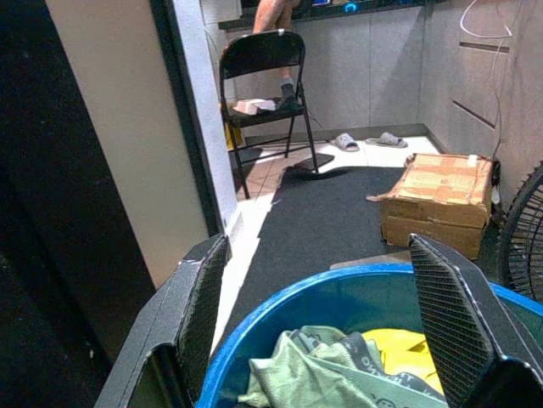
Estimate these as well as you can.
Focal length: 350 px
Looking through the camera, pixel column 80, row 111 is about 288 mm away.
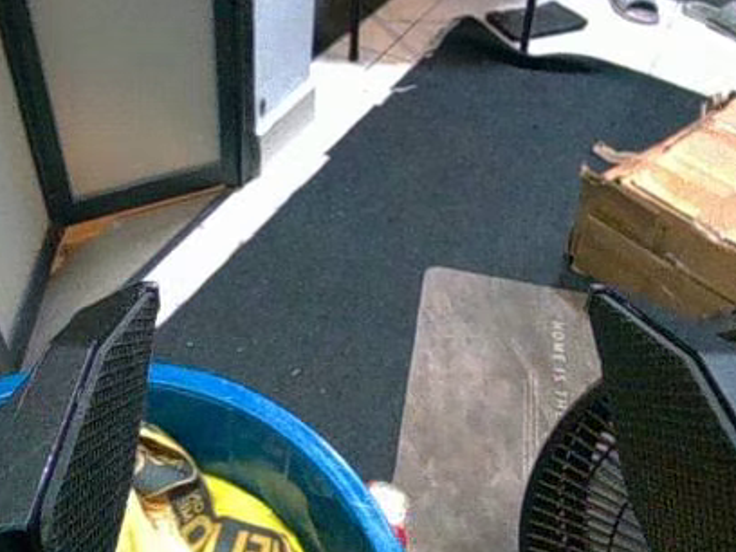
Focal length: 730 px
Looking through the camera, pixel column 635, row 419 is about 103 mm away.
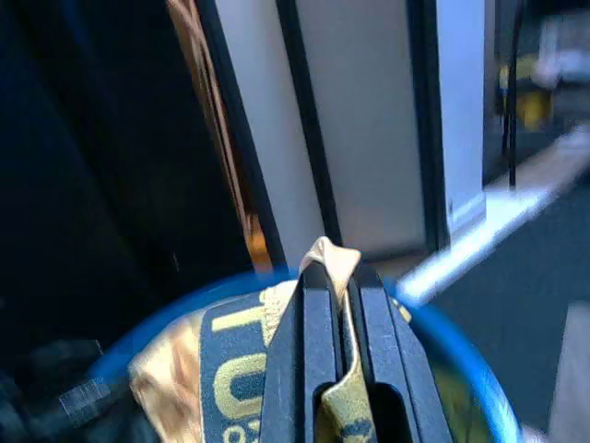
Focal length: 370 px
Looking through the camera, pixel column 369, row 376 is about 69 mm away.
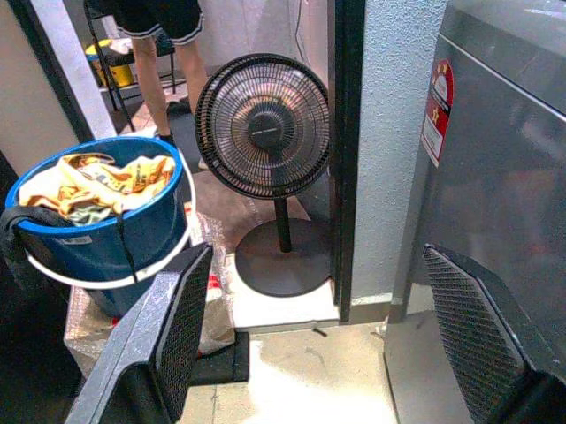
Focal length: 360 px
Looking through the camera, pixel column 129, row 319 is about 80 mm away.
